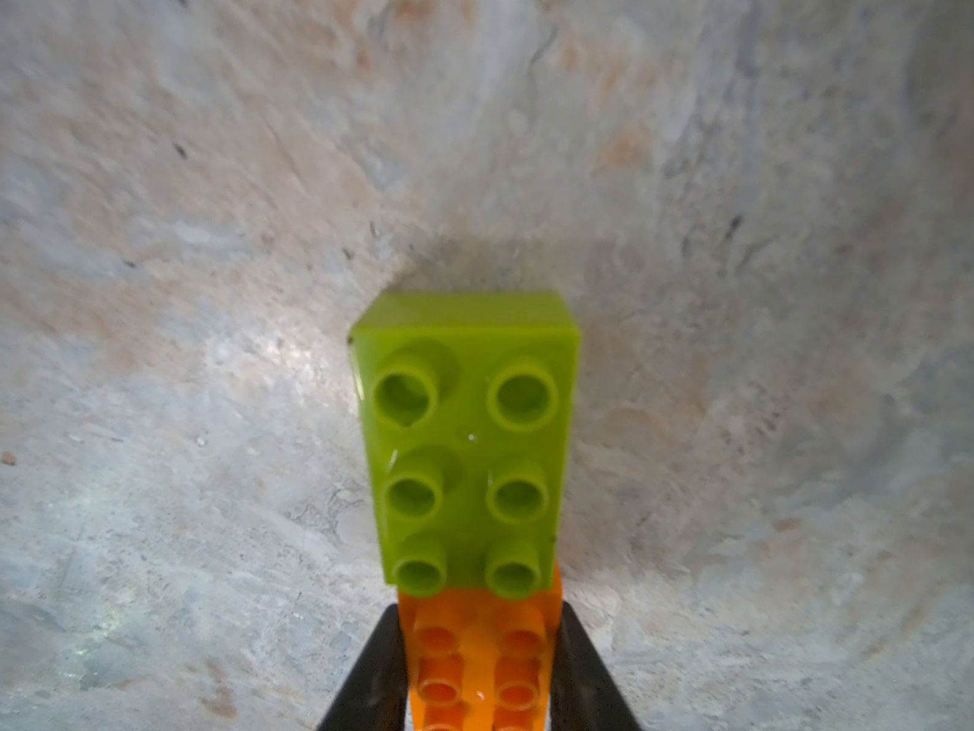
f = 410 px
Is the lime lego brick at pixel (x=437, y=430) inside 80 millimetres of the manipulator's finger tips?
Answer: yes
